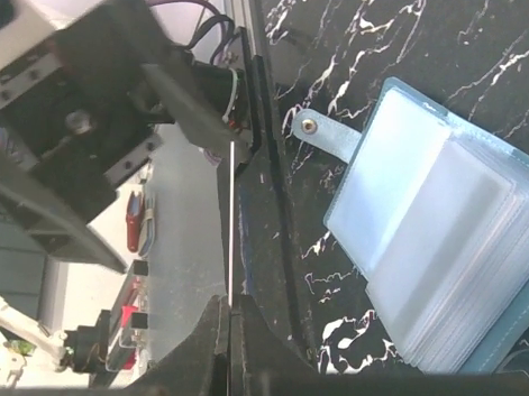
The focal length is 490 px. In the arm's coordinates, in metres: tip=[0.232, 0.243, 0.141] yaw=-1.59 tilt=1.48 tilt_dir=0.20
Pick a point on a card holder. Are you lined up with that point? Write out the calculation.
Card holder: at (467, 231)
Where the gripper would land if it went straight down: (508, 341)
Offset right in the picture ≈ 0.006 m, after correcting for the viewing angle (in raw pixels, the point is left of the landing spot)
Offset up in the picture ≈ 0.044 m
Picture right, in the arm's axes = (cos(yaw), sin(yaw)) = (cos(-1.59), sin(-1.59)) = (-0.019, -1.000)
Picture up, in the arm's axes = (-sin(yaw), cos(yaw)) = (1.000, -0.019)
Move = offset right × picture right + offset up × picture up = 0.006 × (-0.019, -1.000) + 0.044 × (1.000, -0.019) = (0.044, -0.007) m
Target = tip + move = (0.232, 0.243) + (0.044, -0.007) = (0.276, 0.236) m
Length of the move = √(0.044² + (-0.007)²) = 0.045 m
Lined up (within 0.02 m)? 0.045 ≥ 0.02, so no
